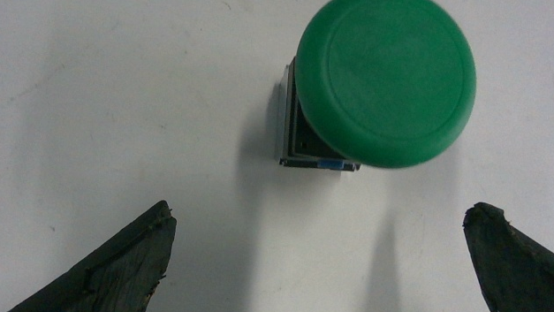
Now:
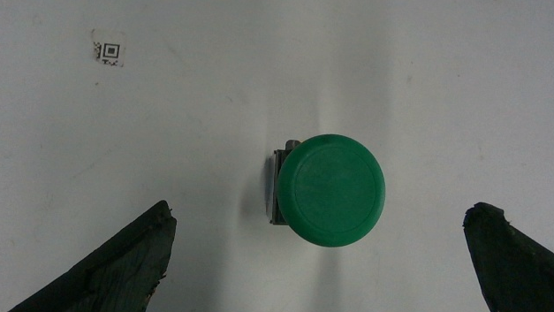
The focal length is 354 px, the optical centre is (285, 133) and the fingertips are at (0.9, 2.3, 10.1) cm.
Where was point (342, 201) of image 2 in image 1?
[408, 89]
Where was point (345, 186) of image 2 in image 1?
[412, 62]
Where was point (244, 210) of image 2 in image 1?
[245, 152]
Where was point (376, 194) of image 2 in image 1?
[464, 81]
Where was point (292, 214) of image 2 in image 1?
[323, 108]
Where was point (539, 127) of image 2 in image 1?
out of view
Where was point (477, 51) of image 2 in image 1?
out of view
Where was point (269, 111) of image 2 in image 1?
[279, 23]
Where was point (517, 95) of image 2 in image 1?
out of view
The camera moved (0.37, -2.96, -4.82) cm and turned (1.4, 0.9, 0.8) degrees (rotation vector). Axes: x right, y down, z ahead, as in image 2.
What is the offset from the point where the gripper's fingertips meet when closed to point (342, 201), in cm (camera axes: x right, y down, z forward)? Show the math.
In image 1: (408, 89)
Lens distortion: small
Corrected for the turn = (408, 89) rotated by (-1.4, -0.9, -0.8) degrees = (401, 96)
Disparity in y = 96 - 201 = -105 px
Pixels from centre = 96 - 133 = -37 px
Depth = (focal length * move down - pixels from centre * move ahead) / disparity = (354 * (-2.96) - (-37) * (-4.82)) / (-105) = (-1047.84 - 178.34) / (-105) = -1226.18 / (-105) = 11.7 cm
Right of the camera = (x - centre x) * depth / focal length = (342 - 285) * 11.7 / 354 = 1.9 cm
Down from the camera = (y - centre y) * depth / focal length = (201 - 133) * 11.7 / 354 = 2.2 cm
Offset = (right, down, depth) - fingertips = (1.9, 2.2, 11.7) - (0.9, 2.3, 10.1) = (1.0, -0.1, 1.6) cm
Is that point where the fingertips would close? maybe
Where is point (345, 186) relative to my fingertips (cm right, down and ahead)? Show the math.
In image 1: (412, 62)
Lens distortion: small
Corrected for the turn = (412, 62) rotated by (-1.4, -0.9, -0.8) degrees = (404, 70)
Disparity in y = 70 - 186 = -116 px
Pixels from centre = 70 - 133 = -63 px
Depth = (focal length * move down - pixels from centre * move ahead) / disparity = (354 * (-2.96) - (-63) * (-4.82)) / (-116) = (-1047.84 - 303.66) / (-116) = -1351.5 / (-116) = 11.7 cm
Right of the camera = (x - centre x) * depth / focal length = (345 - 285) * 11.7 / 354 = 2.0 cm
Down from the camera = (y - centre y) * depth / focal length = (186 - 133) * 11.7 / 354 = 1.8 cm
Offset = (right, down, depth) - fingertips = (2.0, 1.8, 11.7) - (0.9, 2.3, 10.1) = (1.1, -0.5, 1.6) cm
Is that point where the fingertips would close? no
